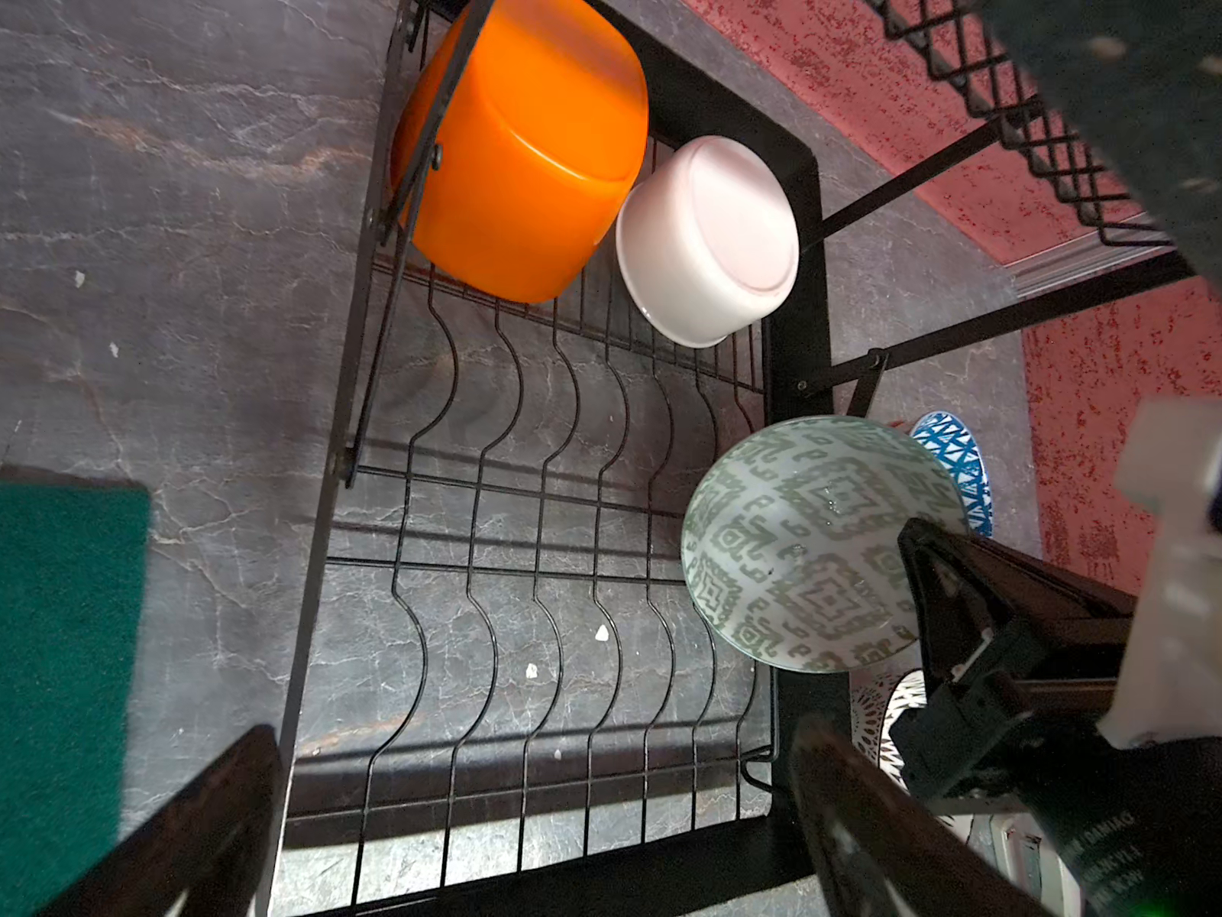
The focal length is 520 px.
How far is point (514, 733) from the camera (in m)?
0.263
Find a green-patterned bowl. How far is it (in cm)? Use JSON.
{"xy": [804, 501], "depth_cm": 26.9}
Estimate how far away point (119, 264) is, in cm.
21.5
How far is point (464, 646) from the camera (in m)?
0.258
